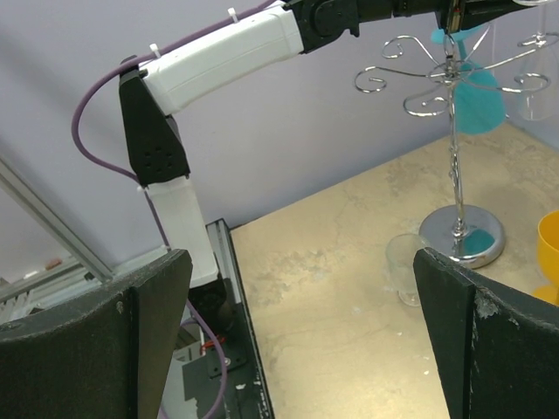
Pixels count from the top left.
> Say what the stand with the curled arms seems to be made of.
Shiny metal, likely chrome-plated
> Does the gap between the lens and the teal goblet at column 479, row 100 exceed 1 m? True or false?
false
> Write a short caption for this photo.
Robot arm reaching toward a glass rack
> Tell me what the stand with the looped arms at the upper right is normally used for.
It is used for hanging stemmed glasses or cups.
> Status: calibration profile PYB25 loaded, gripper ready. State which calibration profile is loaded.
PYB25
